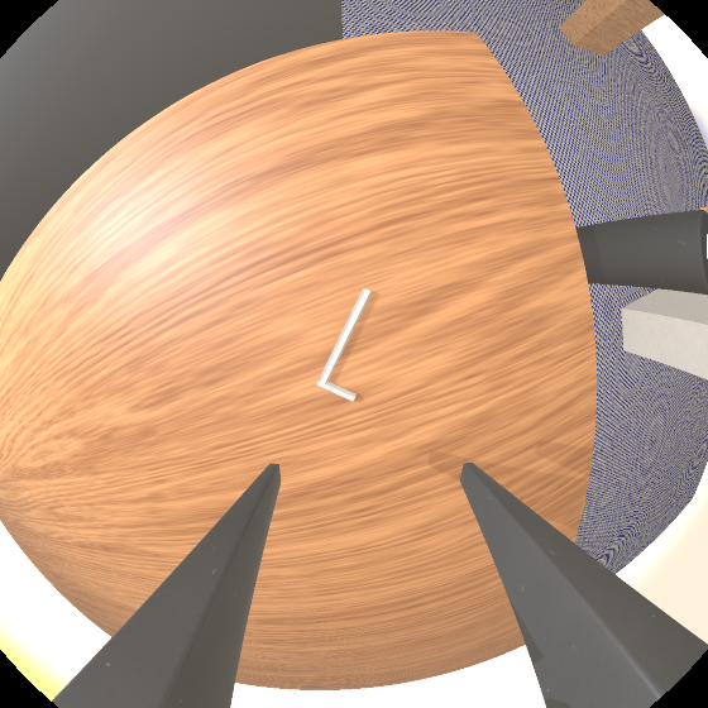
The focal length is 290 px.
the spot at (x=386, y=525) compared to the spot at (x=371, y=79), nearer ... the spot at (x=371, y=79)
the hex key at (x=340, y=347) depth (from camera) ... 135 mm
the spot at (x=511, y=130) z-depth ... 113 mm
